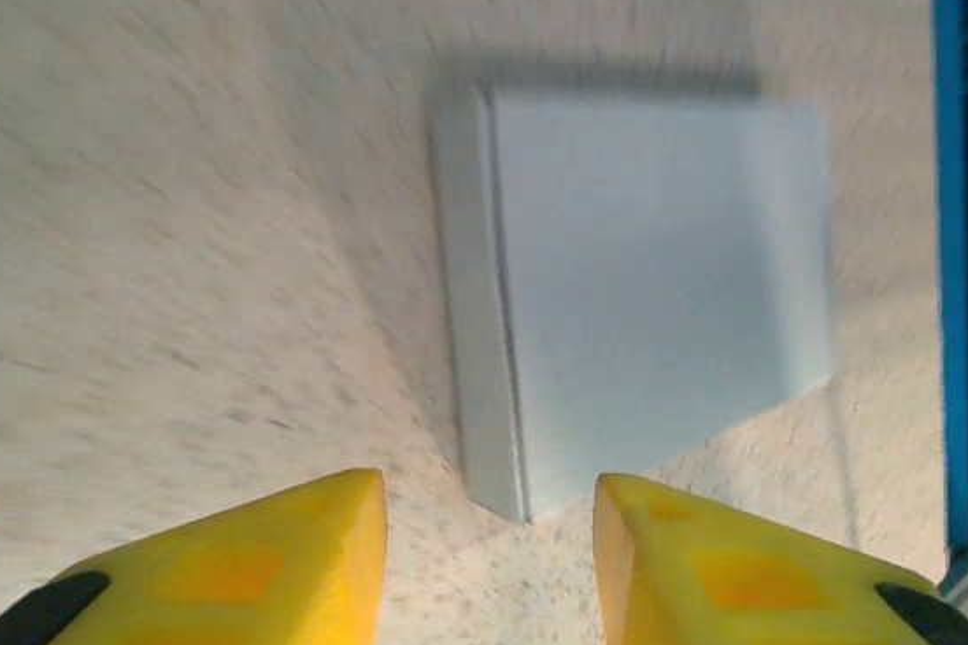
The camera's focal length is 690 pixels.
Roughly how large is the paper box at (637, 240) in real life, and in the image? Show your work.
Physical span: about 15.1 cm
Edge pixels: (619, 71), (661, 464)
Apparent span = sqrt((661 - 619)^2 + (464 - 71)^2) = 395 px
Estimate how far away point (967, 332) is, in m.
0.525
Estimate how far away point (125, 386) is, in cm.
16.8
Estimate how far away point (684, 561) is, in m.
0.067
